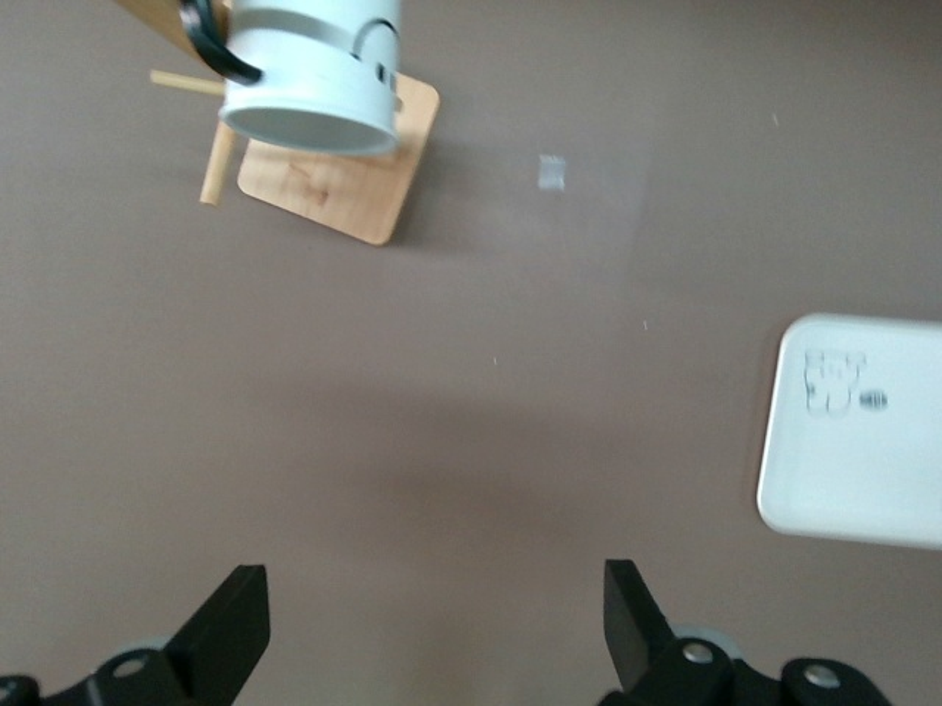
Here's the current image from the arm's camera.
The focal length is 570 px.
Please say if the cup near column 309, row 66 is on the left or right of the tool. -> Pretty sure it's left.
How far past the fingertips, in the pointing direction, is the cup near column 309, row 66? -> About 128 mm, forward only.
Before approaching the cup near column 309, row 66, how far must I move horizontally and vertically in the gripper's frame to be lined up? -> It's 70 mm left and 194 mm up in the gripper's frame.
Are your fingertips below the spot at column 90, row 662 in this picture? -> No.
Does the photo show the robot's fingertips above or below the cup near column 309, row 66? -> The robot's fingertips appear below the cup near column 309, row 66 in the photo.
